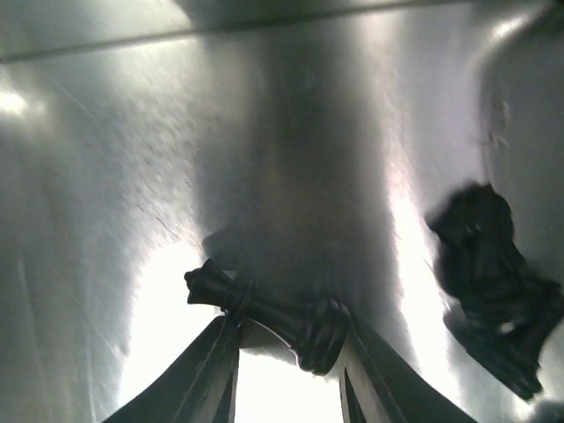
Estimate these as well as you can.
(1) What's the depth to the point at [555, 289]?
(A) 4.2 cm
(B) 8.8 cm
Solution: (B) 8.8 cm
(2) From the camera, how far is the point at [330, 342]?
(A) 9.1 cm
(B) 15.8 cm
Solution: (A) 9.1 cm
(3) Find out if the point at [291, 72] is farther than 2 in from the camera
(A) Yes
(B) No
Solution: (A) Yes
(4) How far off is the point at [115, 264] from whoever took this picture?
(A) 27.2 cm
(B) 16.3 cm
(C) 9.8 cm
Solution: (C) 9.8 cm
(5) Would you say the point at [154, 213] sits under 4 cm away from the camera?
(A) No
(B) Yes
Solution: (A) No
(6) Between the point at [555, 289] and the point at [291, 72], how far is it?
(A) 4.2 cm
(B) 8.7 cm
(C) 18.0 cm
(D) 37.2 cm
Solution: (B) 8.7 cm
